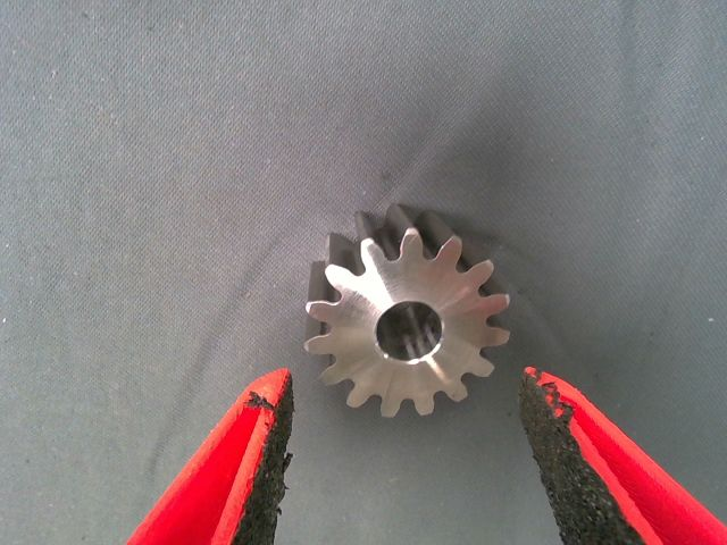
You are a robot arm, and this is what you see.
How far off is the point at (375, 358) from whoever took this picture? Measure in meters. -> Measured from the camera, the point at (375, 358) is 0.10 meters away.
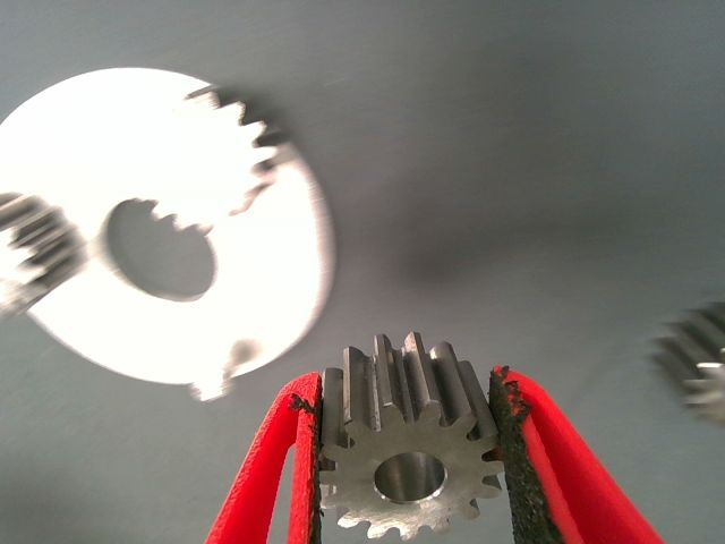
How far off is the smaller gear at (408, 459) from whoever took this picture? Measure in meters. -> Measured from the camera, the smaller gear at (408, 459) is 0.09 meters away.
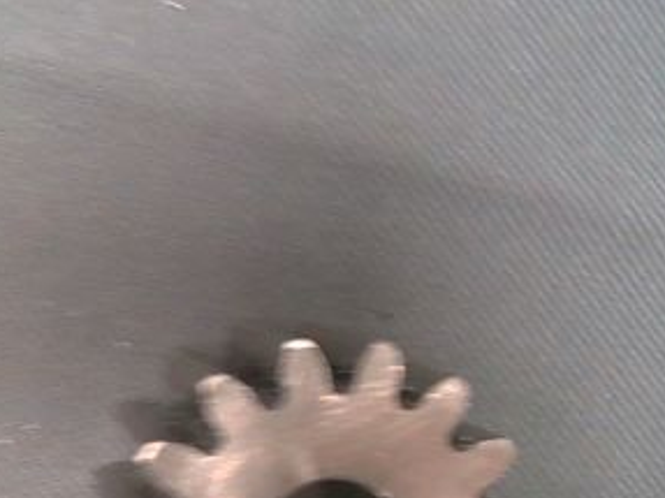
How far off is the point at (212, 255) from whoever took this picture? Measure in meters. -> Measured from the camera, the point at (212, 255) is 0.11 meters away.
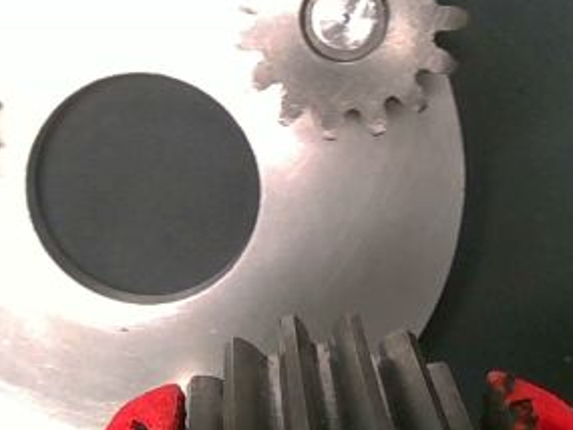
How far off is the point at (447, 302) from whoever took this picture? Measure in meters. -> Measured from the camera, the point at (447, 302) is 0.18 meters away.
